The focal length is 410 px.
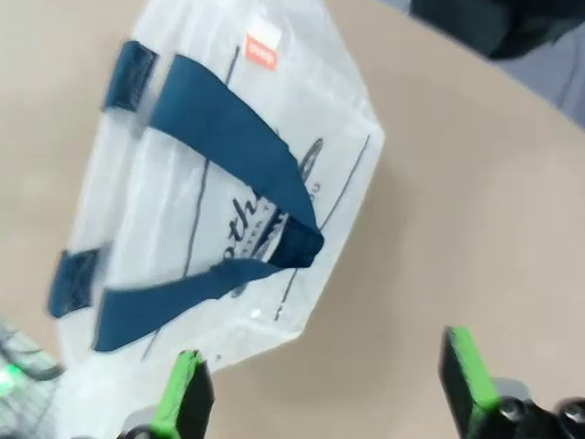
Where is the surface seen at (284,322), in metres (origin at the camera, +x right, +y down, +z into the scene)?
(-0.008, 0.110, 0.435)

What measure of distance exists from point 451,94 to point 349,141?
15.0 cm

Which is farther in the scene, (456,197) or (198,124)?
(456,197)

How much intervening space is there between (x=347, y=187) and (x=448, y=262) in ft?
0.478

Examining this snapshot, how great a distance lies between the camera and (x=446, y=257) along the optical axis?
1.419ft

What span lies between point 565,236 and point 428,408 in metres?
0.263

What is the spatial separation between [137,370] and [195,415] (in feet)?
0.545

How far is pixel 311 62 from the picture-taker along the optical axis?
0.970 feet

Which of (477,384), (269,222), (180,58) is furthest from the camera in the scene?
(269,222)

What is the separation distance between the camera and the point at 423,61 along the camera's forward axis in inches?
16.62

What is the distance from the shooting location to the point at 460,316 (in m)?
0.434

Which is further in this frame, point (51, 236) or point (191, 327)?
point (51, 236)

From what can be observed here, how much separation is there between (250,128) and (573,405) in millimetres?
210

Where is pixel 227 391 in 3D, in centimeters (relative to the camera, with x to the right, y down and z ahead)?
(-7.8, 20.6, 46.5)

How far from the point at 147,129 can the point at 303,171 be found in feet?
0.502

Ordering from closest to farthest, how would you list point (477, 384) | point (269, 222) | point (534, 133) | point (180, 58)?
point (477, 384) → point (180, 58) → point (269, 222) → point (534, 133)

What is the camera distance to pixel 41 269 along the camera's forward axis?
1.572 ft

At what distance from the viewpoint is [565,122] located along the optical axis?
410mm

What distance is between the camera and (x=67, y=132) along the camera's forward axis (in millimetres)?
464

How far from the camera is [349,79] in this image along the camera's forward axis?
0.357 metres

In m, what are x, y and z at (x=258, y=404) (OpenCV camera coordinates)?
(-0.040, 0.221, 0.462)

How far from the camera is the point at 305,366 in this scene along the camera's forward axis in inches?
17.86

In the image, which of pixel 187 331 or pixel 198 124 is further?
pixel 187 331
